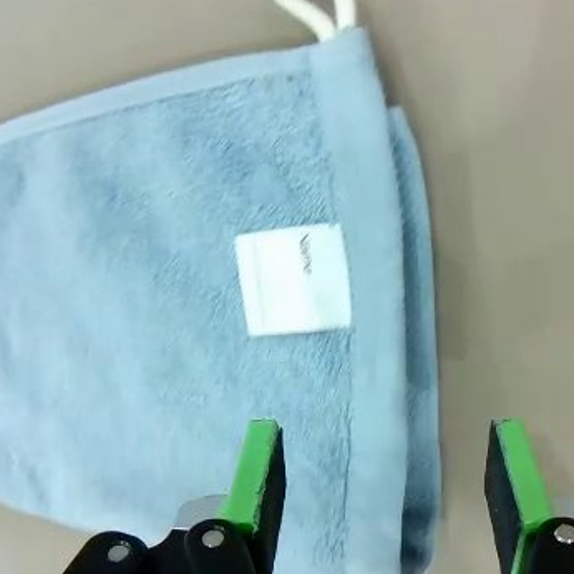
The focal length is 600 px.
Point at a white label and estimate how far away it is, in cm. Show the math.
Position in the image: (292, 267)
Opposite edges: (287, 229), (302, 333)
Size in pixels = sqrt((302 - 287)**2 + (333 - 229)**2) = 105 px
Actual size ~ 3.3 cm
Depth = focal length * actual size / size in pixels = 600 * 3.3 / 105 = 18.9 cm
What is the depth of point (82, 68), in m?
0.19
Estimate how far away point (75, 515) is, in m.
0.25
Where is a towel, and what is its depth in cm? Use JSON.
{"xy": [50, 350], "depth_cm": 22.6}
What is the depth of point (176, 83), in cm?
18.1
